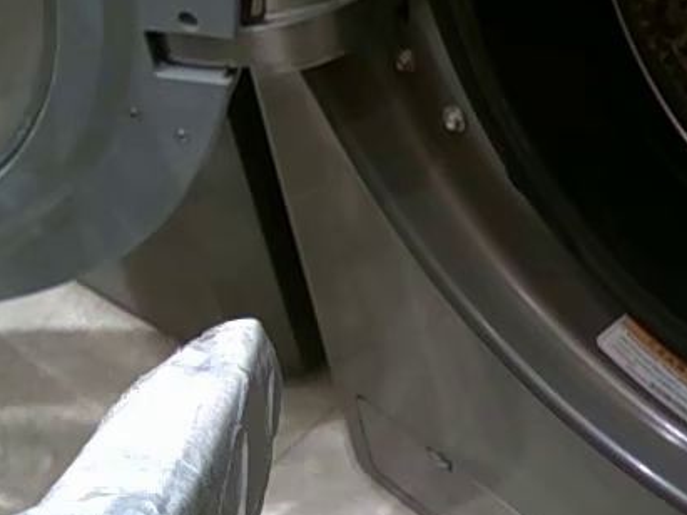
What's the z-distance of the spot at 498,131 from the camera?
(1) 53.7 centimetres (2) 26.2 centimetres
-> 1
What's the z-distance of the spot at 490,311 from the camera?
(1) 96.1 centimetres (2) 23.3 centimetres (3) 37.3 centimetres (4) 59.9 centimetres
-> 4
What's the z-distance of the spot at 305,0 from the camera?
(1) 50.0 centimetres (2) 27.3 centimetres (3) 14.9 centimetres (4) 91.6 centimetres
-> 1
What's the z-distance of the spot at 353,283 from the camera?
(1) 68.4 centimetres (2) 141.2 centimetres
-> 1
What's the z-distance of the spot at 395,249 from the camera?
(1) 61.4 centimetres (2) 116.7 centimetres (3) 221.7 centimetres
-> 1
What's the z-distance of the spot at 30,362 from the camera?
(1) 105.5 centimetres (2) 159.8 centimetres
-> 1
